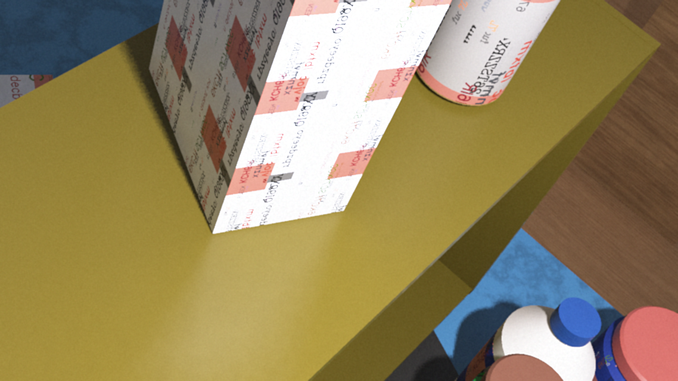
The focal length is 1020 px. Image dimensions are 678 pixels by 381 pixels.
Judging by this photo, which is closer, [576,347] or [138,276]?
[138,276]

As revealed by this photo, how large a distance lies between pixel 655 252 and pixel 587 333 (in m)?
1.58

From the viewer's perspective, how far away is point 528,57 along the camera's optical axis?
0.57m

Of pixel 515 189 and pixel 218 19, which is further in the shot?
pixel 515 189

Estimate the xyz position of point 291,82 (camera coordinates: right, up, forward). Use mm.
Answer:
(-17, 39, 372)

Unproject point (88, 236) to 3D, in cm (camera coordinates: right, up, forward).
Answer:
(-10.4, -1.9, 42.2)

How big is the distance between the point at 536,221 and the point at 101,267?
176.1 cm

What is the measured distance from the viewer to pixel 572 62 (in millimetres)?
584

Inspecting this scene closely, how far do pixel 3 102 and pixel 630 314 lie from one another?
1.621 ft

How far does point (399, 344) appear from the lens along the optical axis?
0.78 meters

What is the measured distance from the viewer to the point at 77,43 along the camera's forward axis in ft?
2.86

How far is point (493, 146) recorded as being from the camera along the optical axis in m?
0.52

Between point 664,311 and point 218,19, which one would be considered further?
point 664,311

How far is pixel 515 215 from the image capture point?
75.7cm

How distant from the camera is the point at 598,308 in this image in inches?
34.13

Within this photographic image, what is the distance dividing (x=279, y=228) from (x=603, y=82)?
233mm

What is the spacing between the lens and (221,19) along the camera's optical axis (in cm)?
39.5
